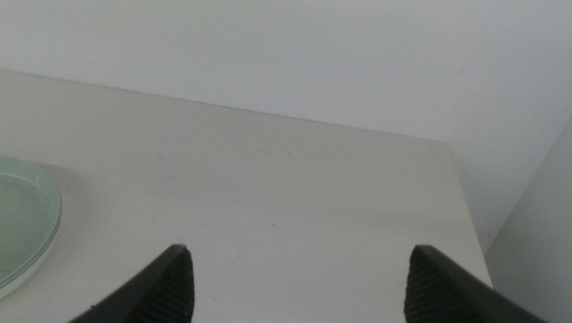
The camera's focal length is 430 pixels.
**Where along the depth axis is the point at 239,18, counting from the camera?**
22.1 in

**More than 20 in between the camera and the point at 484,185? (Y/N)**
Y

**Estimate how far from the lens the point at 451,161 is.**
23.8 in

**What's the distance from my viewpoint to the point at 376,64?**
22.8 in

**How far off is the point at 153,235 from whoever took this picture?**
17.2 in

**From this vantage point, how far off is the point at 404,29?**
21.6 in

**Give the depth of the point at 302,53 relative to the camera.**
22.8 in

